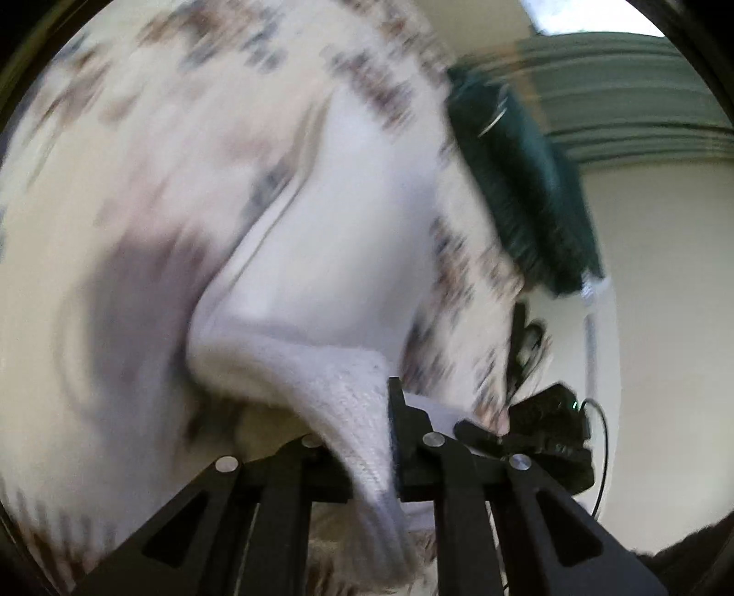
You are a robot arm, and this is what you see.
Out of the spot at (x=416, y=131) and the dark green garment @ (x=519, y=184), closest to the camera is the spot at (x=416, y=131).
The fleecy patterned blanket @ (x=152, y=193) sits 5.6 inches from the camera.
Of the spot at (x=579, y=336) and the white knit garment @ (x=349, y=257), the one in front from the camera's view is the white knit garment @ (x=349, y=257).
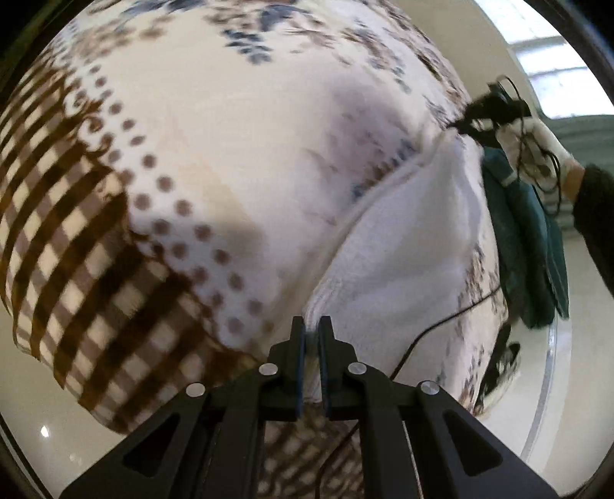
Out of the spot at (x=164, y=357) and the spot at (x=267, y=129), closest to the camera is the spot at (x=164, y=357).
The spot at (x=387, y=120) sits 10.2 inches from the camera.
